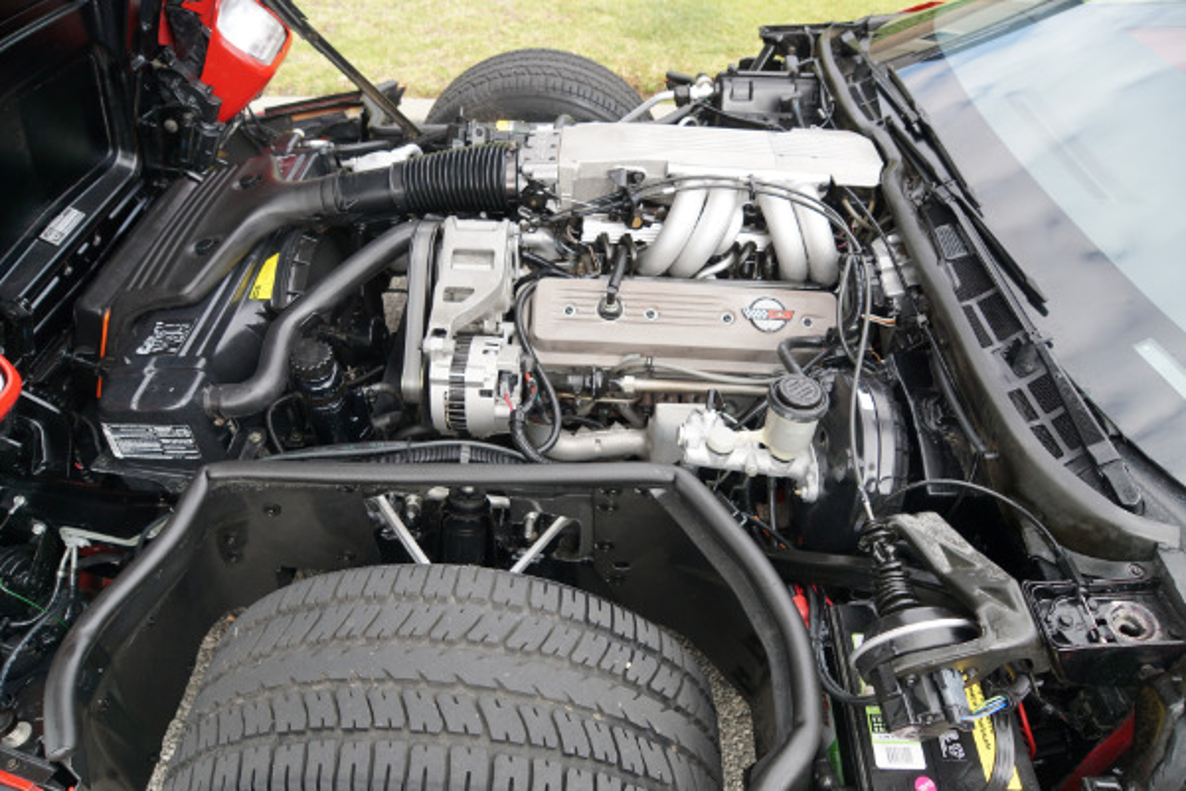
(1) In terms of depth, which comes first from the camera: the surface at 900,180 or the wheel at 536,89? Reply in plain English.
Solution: Out of the surface at 900,180 and the wheel at 536,89, closest to the camera is the surface at 900,180.
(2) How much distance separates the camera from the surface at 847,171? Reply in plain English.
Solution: The estimated depth of the surface at 847,171 from the camera is 202.8cm.
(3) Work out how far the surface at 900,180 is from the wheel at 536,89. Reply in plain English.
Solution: The straight-line distance between the surface at 900,180 and the wheel at 536,89 is 120.8cm.
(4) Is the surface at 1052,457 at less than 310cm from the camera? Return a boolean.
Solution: true
